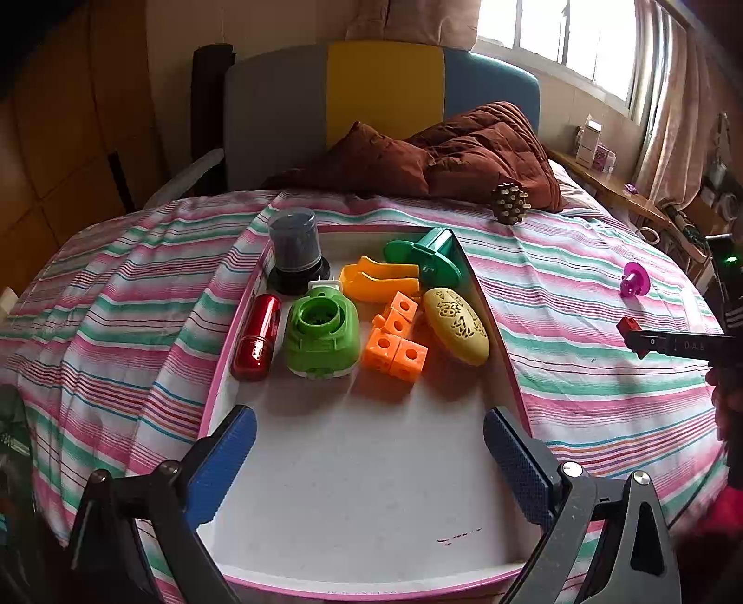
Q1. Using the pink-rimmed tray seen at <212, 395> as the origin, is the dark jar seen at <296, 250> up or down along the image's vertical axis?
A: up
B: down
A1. A

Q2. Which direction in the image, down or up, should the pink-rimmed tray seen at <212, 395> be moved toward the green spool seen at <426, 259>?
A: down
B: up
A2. B

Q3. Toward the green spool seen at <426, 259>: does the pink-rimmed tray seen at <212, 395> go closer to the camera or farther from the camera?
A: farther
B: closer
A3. A

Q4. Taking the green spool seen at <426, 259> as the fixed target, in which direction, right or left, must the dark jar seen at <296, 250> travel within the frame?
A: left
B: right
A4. B

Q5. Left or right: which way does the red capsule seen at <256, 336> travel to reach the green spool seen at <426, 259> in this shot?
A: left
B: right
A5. B

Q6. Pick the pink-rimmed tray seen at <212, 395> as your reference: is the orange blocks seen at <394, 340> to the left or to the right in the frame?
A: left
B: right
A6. B

